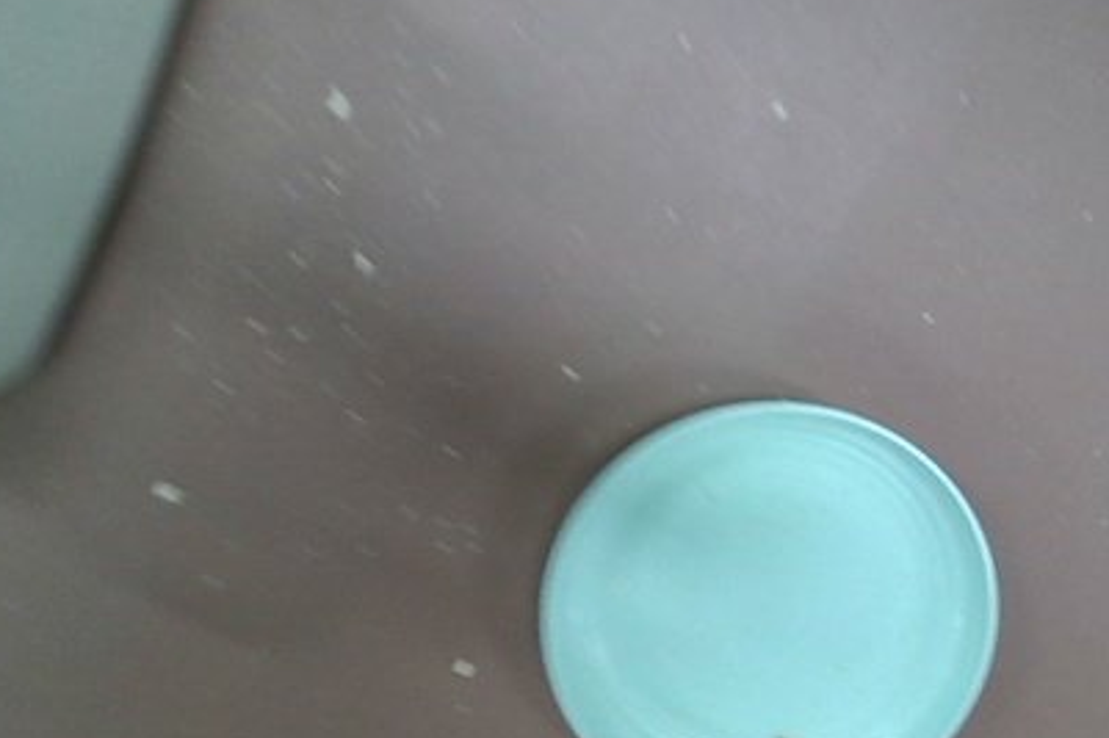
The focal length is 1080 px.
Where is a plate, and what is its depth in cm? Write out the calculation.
Pixel: (772, 584)
Endpoints: (543, 613), (996, 613)
Size in the image = 996 − 543 = 453 px
Real size ≈ 20.2 cm
Depth = focal length × real size / size in the image = 1080 × 20.2 / 453 = 48.2 cm
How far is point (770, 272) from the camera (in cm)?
46.0
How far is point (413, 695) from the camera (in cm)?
49.6
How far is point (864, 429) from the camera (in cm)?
46.2
